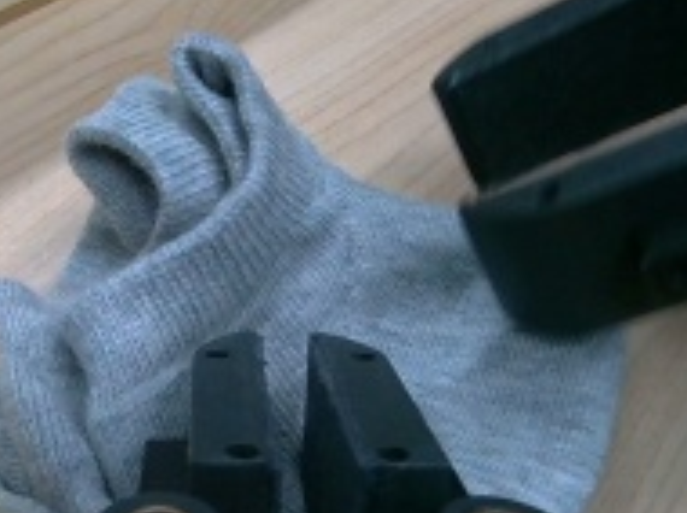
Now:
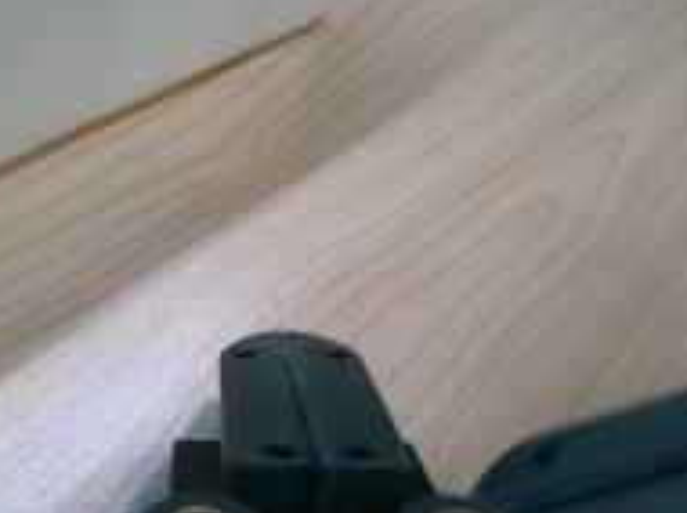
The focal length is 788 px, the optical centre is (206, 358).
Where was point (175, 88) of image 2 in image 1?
out of view
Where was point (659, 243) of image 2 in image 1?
hidden
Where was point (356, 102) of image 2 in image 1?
out of view
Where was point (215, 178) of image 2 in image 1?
[144, 52]
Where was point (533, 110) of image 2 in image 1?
out of view
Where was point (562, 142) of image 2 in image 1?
out of view
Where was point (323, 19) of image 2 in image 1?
out of view
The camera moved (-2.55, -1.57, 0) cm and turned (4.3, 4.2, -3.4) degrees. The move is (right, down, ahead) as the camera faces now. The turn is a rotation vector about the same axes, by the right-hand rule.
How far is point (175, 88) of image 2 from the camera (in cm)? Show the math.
Same point in image 1: out of view, so can't triangulate
Depth by eye ≈ 20.1 cm
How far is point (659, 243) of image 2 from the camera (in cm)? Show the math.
Same point in image 1: hidden, so can't triangulate
Depth by eye ≈ 19.6 cm
